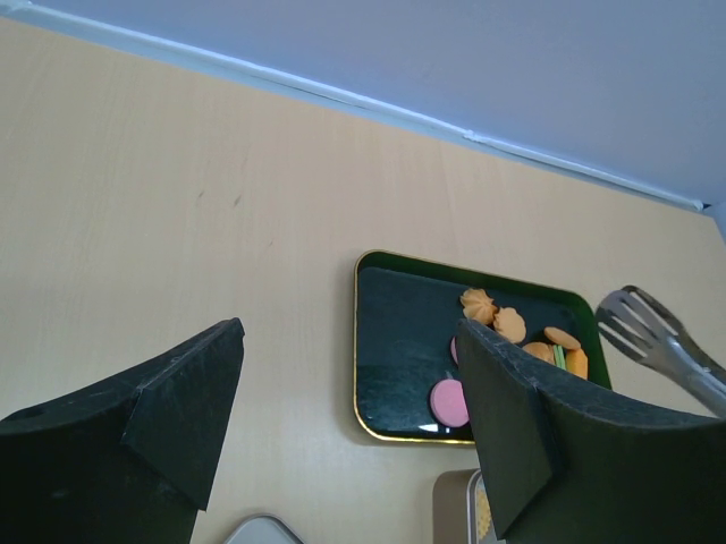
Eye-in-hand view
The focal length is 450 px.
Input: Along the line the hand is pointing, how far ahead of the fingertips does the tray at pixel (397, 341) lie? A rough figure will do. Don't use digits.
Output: fourteen centimetres
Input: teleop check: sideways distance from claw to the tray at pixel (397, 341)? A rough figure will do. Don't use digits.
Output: right four centimetres
